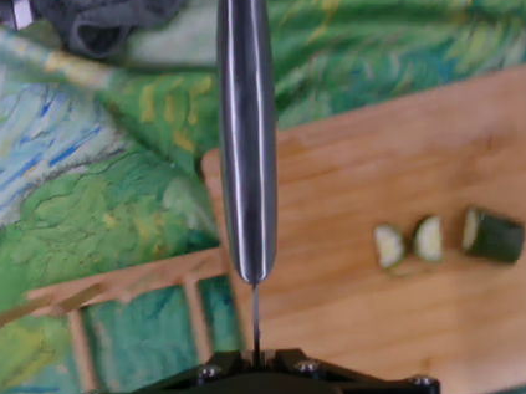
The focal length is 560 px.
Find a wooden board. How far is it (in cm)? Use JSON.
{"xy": [516, 142], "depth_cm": 43.0}
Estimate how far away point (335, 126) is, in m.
0.433
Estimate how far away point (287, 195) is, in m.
0.433
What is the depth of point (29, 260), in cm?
45.3
